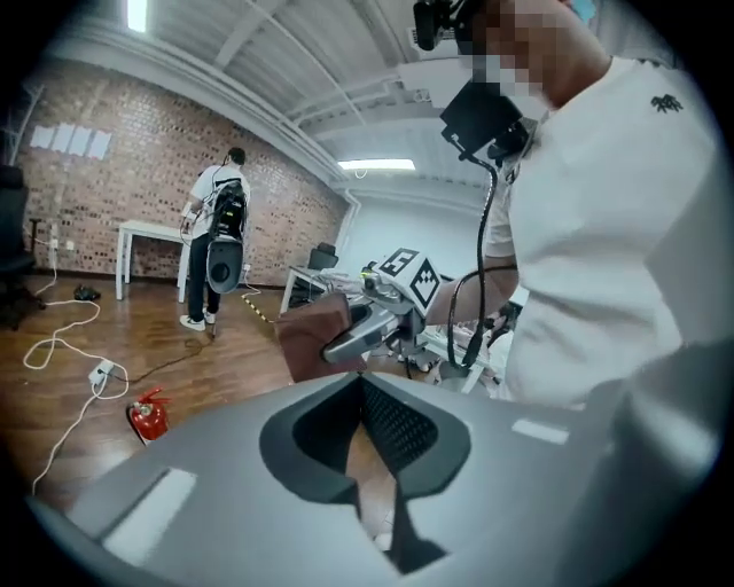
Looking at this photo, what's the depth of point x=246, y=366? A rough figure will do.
38 inches
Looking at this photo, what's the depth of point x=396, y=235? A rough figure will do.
114 inches
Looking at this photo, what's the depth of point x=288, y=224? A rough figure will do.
96 inches
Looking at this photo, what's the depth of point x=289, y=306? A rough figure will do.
88 inches
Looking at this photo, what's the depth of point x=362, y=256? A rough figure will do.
123 inches
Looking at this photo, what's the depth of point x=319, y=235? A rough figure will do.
119 inches
